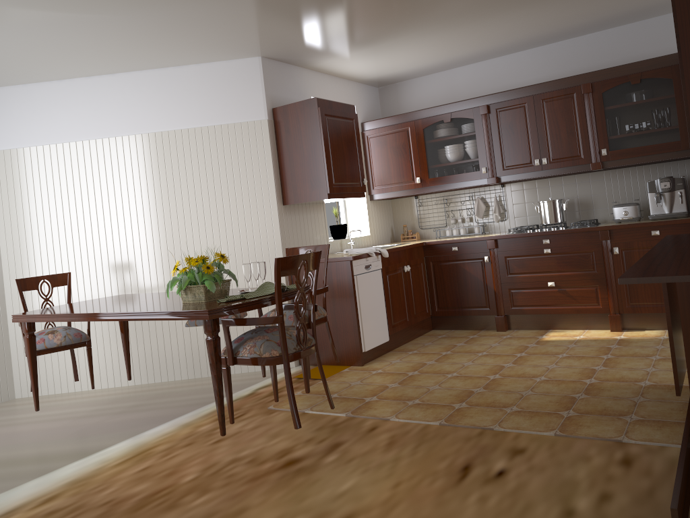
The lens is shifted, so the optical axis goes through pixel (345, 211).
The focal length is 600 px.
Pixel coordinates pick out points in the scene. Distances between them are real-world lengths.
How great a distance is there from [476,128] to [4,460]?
13.7ft

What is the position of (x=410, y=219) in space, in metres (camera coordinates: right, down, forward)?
(0.68, 0.08, 6.14)

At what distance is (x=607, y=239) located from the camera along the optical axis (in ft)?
14.9

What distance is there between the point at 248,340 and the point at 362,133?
3.49m

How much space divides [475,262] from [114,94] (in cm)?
329

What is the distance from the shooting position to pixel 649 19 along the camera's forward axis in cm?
489

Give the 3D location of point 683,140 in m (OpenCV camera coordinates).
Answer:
(2.50, -0.52, 4.39)

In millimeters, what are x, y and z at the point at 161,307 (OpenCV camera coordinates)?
(-878, 458, 2849)

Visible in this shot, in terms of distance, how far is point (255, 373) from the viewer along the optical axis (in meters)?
4.59

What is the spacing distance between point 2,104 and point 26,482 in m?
3.08

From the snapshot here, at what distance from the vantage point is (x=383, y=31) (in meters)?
4.43

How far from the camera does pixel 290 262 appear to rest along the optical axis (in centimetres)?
261

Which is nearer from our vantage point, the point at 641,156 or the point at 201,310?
the point at 201,310

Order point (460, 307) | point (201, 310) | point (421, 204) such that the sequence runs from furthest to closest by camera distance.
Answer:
point (421, 204) → point (460, 307) → point (201, 310)

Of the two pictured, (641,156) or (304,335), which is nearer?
(304,335)

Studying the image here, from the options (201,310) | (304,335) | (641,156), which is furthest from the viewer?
(641,156)

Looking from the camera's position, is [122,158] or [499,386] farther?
[122,158]

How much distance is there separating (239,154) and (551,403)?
2.86m

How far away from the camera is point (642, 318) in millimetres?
4506

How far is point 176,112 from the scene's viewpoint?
15.4ft

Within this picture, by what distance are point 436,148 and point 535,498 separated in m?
3.69

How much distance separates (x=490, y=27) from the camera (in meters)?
4.63

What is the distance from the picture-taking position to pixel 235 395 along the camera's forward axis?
4007mm
